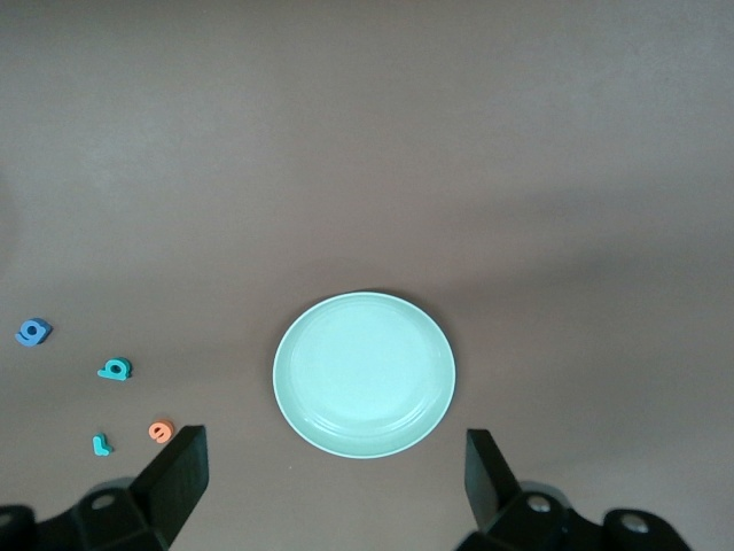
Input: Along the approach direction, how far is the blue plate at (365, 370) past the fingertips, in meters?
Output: approximately 0.333m
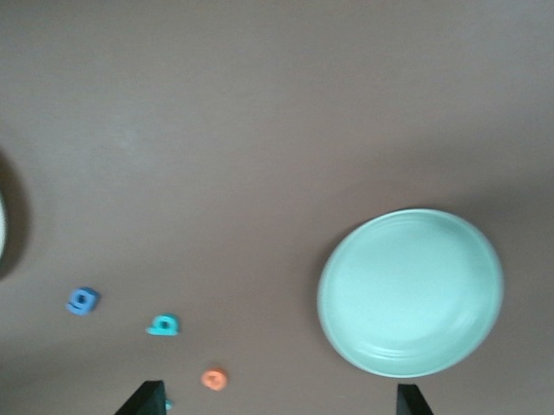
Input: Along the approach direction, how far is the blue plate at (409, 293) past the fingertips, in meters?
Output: approximately 0.290m
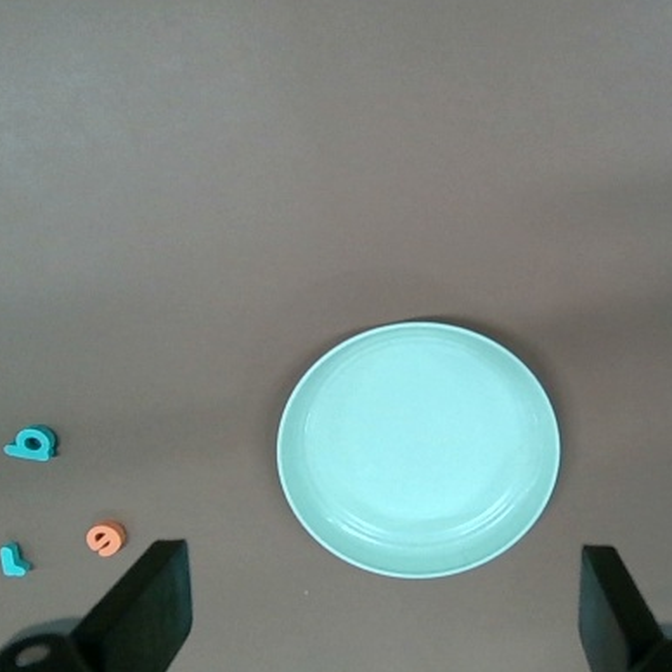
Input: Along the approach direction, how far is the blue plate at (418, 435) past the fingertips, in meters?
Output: approximately 0.322m
